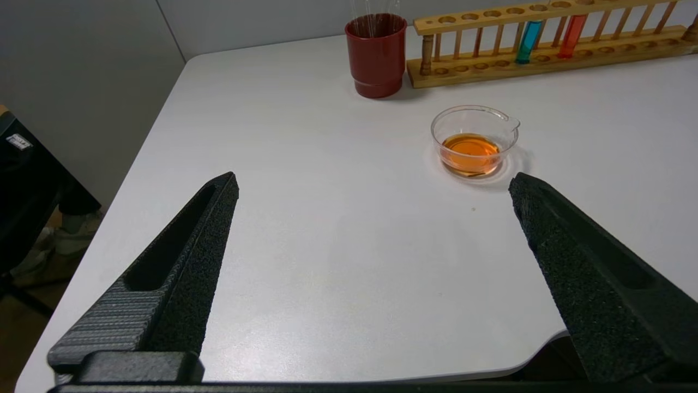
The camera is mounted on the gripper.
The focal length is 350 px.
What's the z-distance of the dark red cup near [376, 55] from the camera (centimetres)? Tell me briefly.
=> Roughly 45.6 centimetres from the viewpoint.
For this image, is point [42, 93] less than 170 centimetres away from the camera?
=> yes
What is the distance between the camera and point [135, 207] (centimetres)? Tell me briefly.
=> 40.6 centimetres.
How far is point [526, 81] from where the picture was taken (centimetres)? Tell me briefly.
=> Point [526, 81] sits about 48.0 centimetres away.
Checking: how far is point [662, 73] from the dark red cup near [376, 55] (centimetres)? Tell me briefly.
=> ~37.7 centimetres
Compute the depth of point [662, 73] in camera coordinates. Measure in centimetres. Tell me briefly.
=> Its depth is about 45.8 centimetres.
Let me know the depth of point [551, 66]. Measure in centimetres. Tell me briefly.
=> 48.7 centimetres, roughly.
